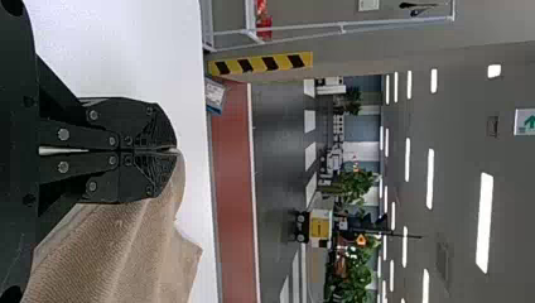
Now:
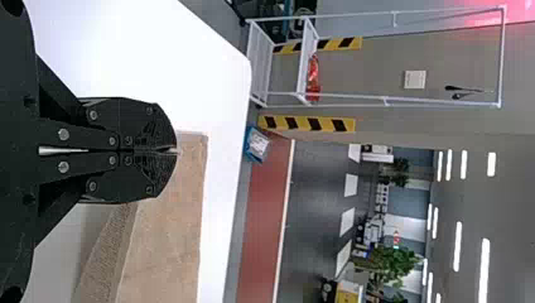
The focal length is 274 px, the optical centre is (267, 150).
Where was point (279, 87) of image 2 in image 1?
[226, 26]
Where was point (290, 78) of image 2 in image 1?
[237, 14]
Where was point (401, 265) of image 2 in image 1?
[362, 185]
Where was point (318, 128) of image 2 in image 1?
[274, 67]
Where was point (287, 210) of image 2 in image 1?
[253, 156]
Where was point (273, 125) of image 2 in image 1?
[225, 71]
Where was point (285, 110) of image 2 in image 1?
[237, 52]
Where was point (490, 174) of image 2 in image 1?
[433, 91]
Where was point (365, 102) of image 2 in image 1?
[320, 32]
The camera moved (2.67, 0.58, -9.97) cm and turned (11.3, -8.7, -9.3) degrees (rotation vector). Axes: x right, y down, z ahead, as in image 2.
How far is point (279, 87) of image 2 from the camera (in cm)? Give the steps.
Match in image 1: (226, 26)
Lens distortion: small
With the camera's turn undone = (226, 26) rotated by (-11.3, 8.7, 9.3) degrees = (284, 86)
Parallax in x = 284 − 279 = 5 px, too small to triangulate
Estimated depth ≈ 226.2 cm
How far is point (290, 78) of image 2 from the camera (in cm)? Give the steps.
Match in image 1: (237, 14)
Lens distortion: small
With the camera's turn undone = (237, 14) rotated by (-11.3, 8.7, 9.3) degrees = (296, 76)
Parallax in x = 296 − 290 = 6 px, too small to triangulate
Estimated depth ≈ 221.9 cm
